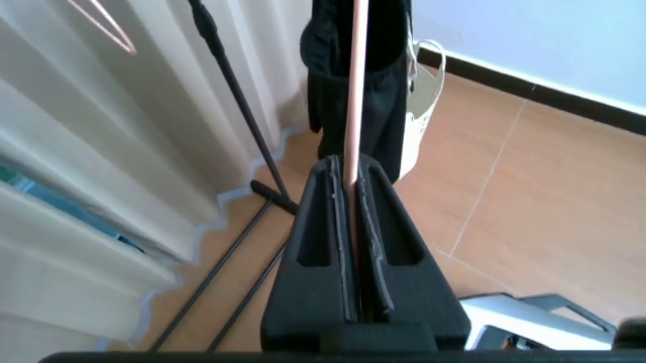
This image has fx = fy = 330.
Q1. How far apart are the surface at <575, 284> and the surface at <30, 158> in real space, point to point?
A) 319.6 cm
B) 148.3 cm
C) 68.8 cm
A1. B

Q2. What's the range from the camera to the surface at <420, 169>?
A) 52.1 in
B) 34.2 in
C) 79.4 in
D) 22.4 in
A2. A

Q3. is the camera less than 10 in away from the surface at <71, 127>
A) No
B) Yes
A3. A

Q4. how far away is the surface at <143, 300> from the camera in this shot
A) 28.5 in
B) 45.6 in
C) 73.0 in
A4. B

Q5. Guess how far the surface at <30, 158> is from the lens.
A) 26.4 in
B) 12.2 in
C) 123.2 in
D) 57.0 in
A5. A

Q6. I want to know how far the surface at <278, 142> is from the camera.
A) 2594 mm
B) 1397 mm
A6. B

